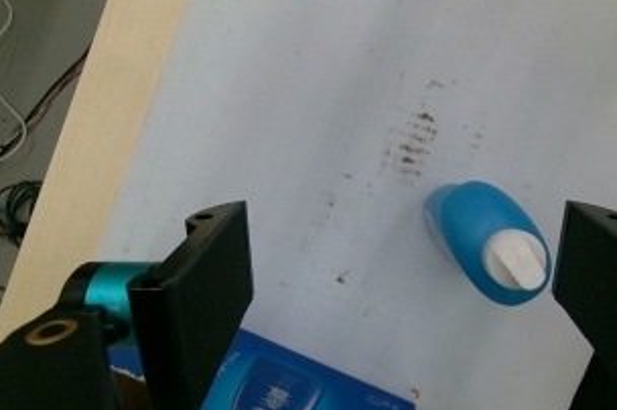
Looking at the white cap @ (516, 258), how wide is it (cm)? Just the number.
3.1
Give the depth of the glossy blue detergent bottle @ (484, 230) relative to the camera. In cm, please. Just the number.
26.0
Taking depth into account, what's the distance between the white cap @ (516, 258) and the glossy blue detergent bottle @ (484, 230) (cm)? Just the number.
2.9
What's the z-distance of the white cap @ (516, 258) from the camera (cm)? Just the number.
23.7
